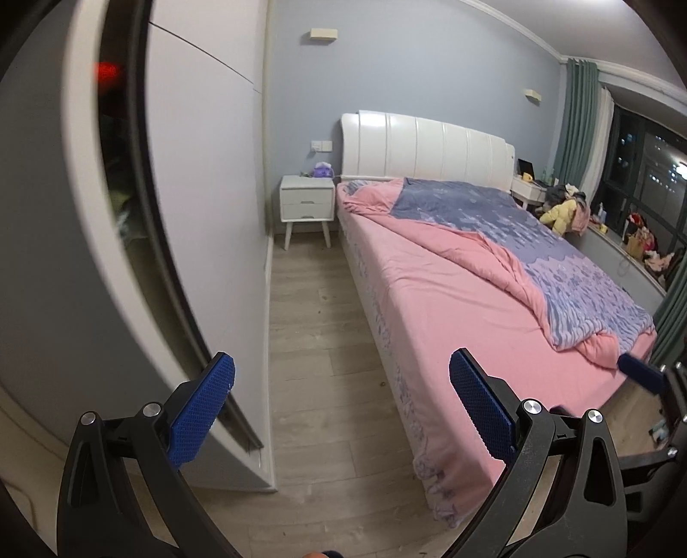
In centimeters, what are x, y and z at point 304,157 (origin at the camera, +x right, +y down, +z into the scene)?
(-29.0, -96.1, 189.7)

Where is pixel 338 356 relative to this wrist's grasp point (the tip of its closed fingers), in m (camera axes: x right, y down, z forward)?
(-0.016, 0.333, 1.128)

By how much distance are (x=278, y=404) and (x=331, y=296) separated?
30.38 inches

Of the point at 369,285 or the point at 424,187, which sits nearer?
the point at 369,285

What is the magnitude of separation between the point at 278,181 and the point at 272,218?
0.320m

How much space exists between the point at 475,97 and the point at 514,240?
1.454m

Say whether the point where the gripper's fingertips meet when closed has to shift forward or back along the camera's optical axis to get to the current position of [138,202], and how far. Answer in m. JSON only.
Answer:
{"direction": "forward", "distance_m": 0.110}

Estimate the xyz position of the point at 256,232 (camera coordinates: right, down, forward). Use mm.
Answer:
(-447, -253, 1331)

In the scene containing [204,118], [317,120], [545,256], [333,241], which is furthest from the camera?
[333,241]

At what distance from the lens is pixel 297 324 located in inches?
55.65

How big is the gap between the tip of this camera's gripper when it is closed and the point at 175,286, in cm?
31.4

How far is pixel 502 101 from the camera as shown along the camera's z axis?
178.0 centimetres

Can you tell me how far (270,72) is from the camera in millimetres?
1438

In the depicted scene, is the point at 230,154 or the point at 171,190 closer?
the point at 171,190

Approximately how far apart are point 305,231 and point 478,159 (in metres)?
1.712

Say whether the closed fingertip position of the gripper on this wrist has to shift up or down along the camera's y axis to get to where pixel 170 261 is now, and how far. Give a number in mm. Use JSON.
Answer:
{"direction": "up", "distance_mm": 61}

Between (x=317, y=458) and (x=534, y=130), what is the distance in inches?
133.87

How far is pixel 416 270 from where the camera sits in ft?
3.566

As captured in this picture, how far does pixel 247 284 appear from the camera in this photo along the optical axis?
0.936 metres

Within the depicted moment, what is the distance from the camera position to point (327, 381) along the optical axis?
1135 mm

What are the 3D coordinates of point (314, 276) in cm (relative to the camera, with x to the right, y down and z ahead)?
(-18.1, -2.6, 177.6)

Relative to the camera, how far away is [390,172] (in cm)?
193.1

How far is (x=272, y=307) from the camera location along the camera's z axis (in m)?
1.505

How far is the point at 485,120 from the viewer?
188.7cm

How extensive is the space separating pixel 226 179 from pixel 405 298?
705mm

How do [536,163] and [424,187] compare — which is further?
[536,163]

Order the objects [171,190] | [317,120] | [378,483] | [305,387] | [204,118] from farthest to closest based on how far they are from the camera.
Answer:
[317,120] > [305,387] > [378,483] > [204,118] > [171,190]
